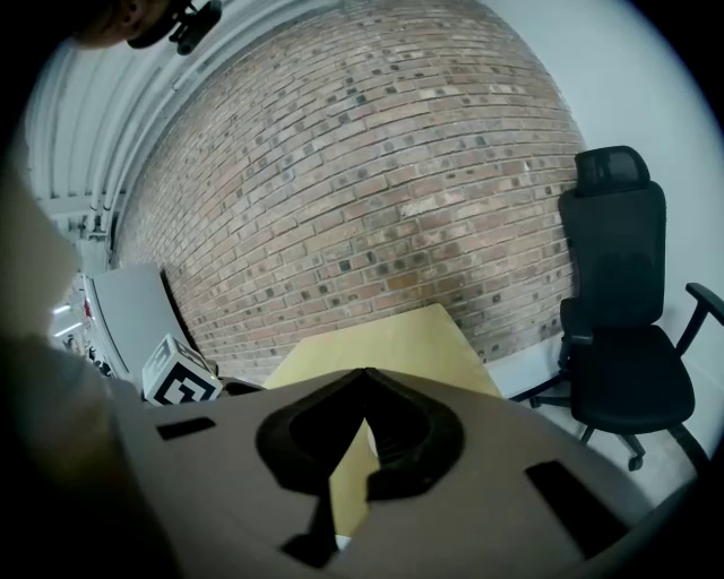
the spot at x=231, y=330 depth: 82.9 centimeters
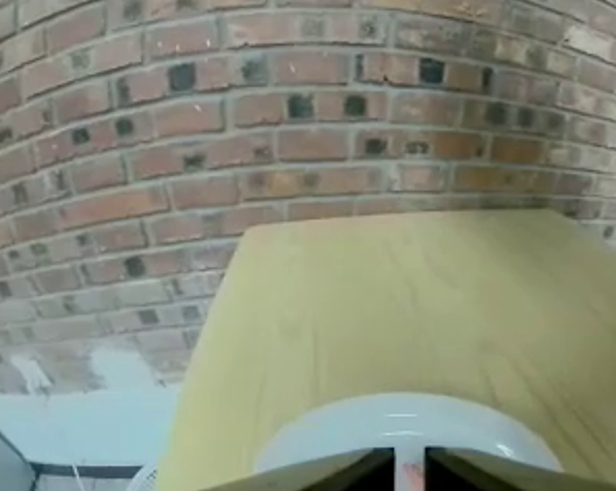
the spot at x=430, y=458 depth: 8.3 centimeters
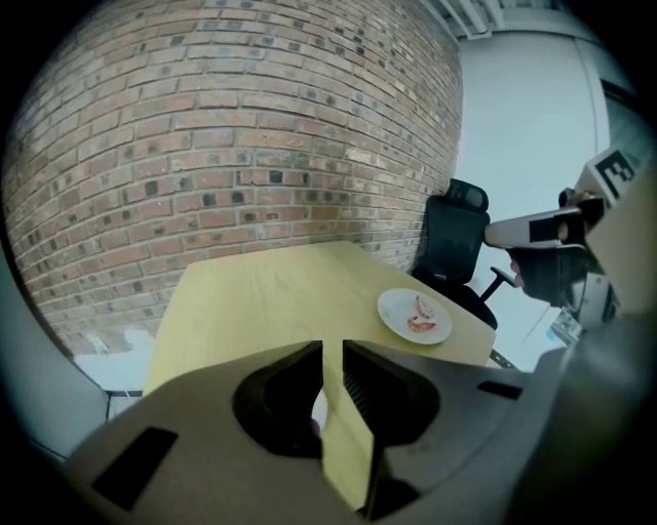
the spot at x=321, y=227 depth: 60.7 centimeters
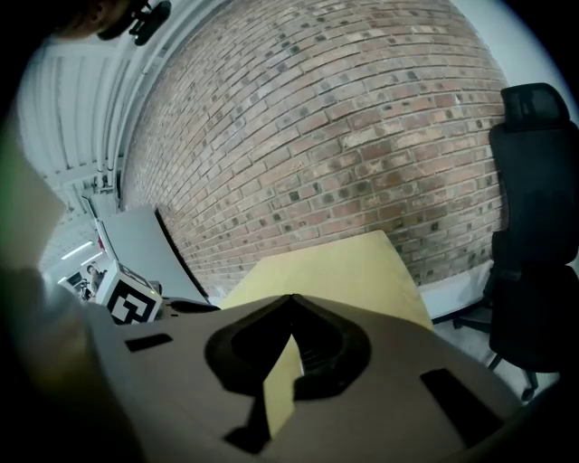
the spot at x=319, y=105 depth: 39.9 centimeters
